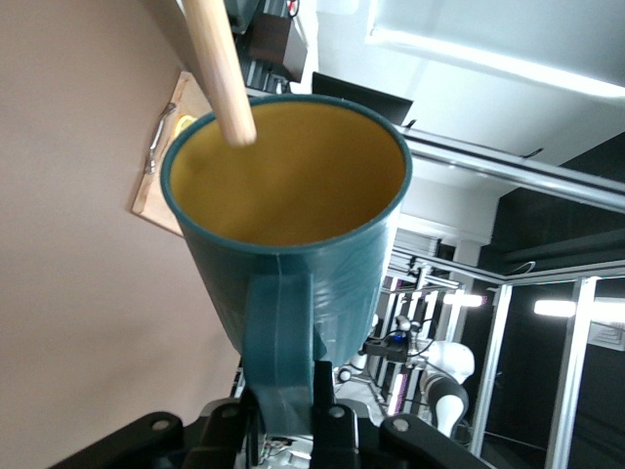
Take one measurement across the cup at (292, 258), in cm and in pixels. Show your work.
Real size ≈ 6.6 cm
Edges: (210, 295), (398, 213)
Size in the image = √((398 - 210)² + (295 - 213)²) = 205 px
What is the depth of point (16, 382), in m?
0.415
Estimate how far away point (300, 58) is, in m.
0.782
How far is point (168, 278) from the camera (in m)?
0.744
